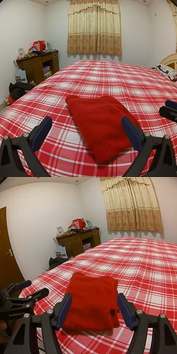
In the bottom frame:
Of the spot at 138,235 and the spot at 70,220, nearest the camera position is the spot at 138,235.
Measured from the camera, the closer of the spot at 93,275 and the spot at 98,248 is the spot at 93,275.
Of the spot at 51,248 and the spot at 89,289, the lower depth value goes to the spot at 89,289.
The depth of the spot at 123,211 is six feet.
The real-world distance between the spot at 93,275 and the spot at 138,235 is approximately seven feet.
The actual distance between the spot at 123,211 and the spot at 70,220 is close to five feet.
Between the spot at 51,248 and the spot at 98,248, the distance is five feet.
